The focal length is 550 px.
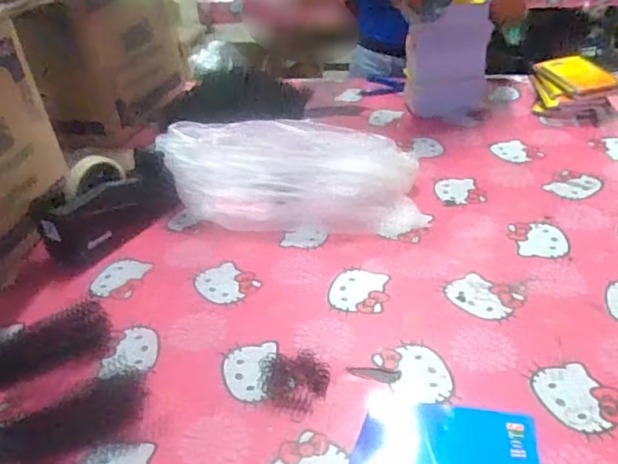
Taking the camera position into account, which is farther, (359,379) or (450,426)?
(359,379)

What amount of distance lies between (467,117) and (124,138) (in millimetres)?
706

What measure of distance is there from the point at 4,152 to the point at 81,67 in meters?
0.312

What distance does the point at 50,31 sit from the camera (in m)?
0.951

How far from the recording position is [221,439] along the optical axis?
536 millimetres

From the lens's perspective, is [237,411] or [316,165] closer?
[237,411]

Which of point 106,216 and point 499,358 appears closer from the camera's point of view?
point 499,358

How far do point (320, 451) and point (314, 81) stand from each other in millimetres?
979

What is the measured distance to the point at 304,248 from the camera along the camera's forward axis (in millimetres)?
788

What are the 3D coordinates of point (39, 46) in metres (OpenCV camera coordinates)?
(-0.452, -0.310, 0.929)

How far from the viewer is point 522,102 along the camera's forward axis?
1.137 metres

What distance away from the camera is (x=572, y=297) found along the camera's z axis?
25.63 inches

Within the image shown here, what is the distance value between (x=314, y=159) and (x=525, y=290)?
0.343 m

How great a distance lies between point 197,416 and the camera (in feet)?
1.839

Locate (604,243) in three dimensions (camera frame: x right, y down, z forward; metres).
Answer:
(0.393, 0.015, 0.731)

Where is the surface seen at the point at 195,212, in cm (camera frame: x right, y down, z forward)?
(-17.7, -3.0, 86.5)

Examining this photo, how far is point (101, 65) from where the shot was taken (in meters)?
1.081

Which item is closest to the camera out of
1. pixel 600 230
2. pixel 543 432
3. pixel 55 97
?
pixel 543 432

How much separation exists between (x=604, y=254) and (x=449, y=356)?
0.278 metres

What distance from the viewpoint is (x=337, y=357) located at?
60.5 centimetres

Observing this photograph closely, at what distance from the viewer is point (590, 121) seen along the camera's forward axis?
1.025 m

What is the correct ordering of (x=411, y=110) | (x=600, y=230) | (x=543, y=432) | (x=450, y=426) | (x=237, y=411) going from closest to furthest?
1. (x=450, y=426)
2. (x=543, y=432)
3. (x=237, y=411)
4. (x=600, y=230)
5. (x=411, y=110)

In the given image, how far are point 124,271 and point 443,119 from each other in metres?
0.686
